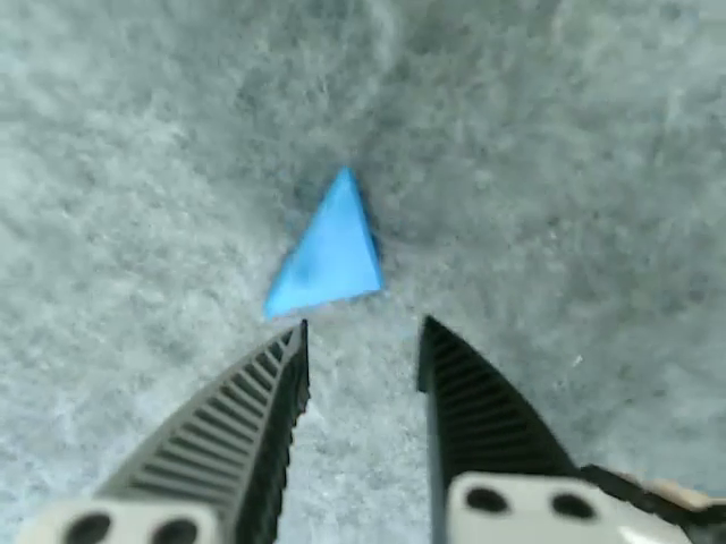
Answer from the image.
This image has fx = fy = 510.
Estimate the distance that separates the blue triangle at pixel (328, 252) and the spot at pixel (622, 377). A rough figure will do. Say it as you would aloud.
eleven centimetres
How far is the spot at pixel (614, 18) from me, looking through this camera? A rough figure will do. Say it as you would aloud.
twelve centimetres
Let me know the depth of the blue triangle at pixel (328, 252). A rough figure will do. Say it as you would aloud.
thirteen centimetres
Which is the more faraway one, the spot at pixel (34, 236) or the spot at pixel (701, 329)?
the spot at pixel (701, 329)
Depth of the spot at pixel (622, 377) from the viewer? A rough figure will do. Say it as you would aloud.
seventeen centimetres
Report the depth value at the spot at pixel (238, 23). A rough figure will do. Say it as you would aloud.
eleven centimetres
